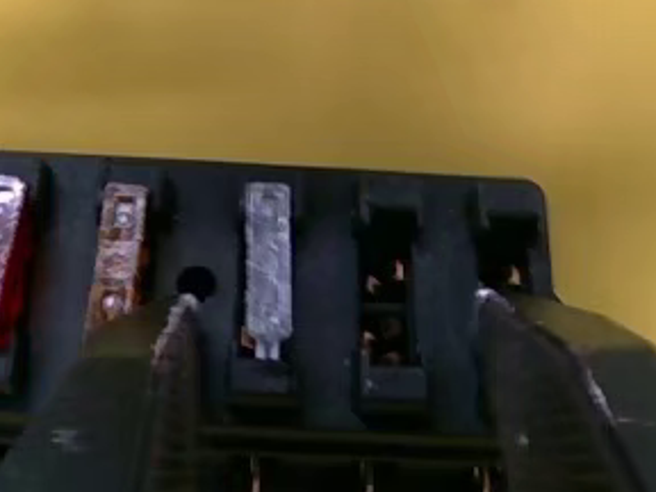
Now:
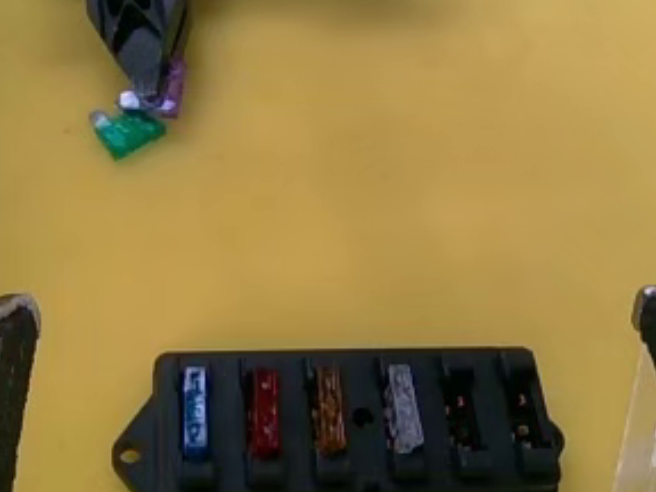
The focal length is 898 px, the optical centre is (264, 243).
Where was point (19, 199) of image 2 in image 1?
out of view
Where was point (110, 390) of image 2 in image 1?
out of view
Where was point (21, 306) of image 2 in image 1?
on the gripper
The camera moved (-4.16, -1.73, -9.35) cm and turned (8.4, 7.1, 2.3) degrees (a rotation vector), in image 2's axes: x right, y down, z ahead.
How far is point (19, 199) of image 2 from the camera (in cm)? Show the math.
Same point in image 1: out of view, so can't triangulate
Depth by eye: about 23.9 cm
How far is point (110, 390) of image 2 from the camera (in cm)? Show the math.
Same point in image 1: out of view, so can't triangulate
Depth by eye: about 21.5 cm
